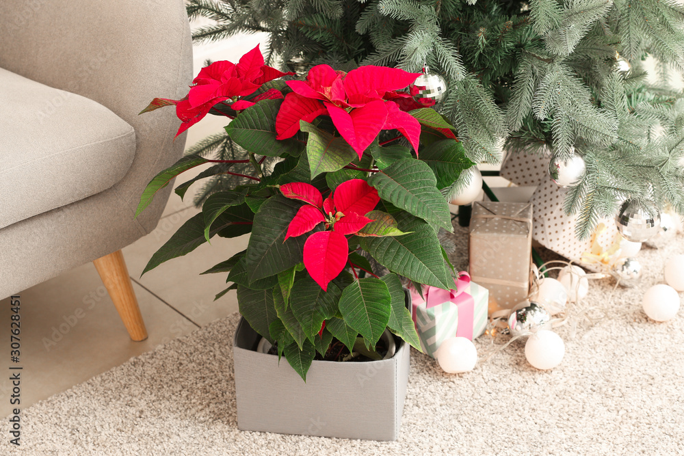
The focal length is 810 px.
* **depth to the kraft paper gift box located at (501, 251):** 59.9 inches
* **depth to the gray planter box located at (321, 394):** 50.2 inches
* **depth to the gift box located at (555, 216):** 63.3 inches
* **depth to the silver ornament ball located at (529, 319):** 57.5 inches
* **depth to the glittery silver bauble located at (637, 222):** 58.8 inches
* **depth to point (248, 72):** 45.5 inches
